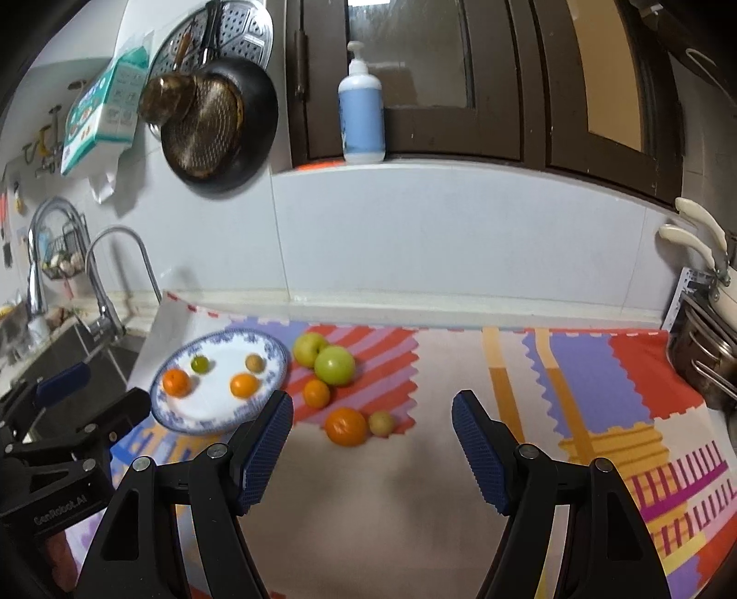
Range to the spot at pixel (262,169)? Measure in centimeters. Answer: ~35.0 centimeters
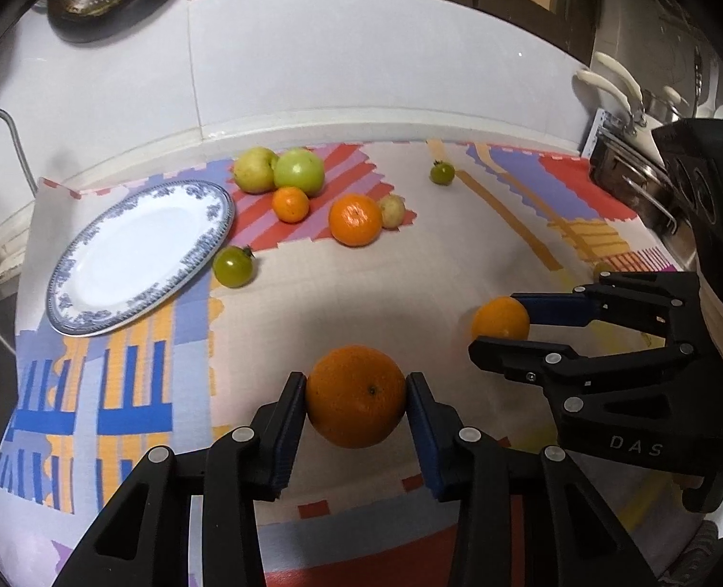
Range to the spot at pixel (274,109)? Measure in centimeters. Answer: ~31.3 centimeters
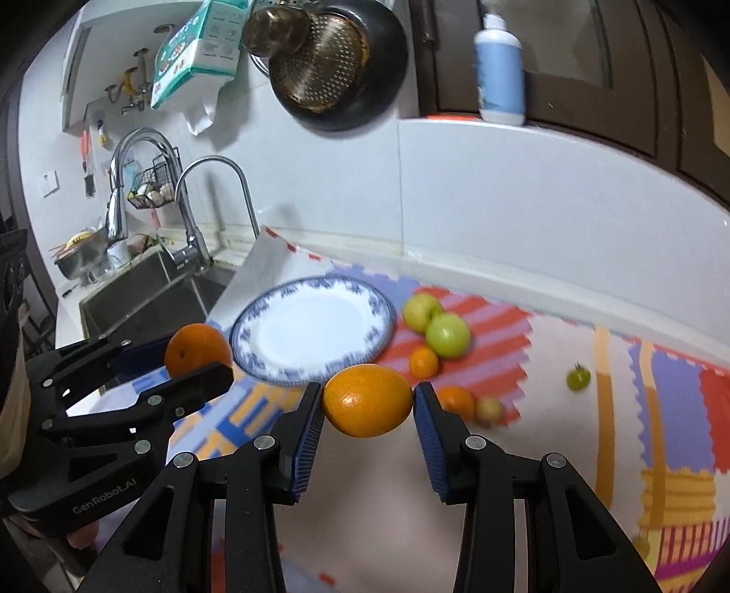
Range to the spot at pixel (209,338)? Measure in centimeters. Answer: ~13.5 centimeters
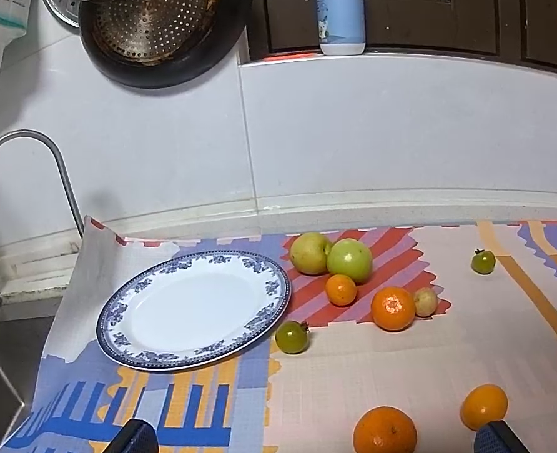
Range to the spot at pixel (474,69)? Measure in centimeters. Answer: ~43.4 centimeters
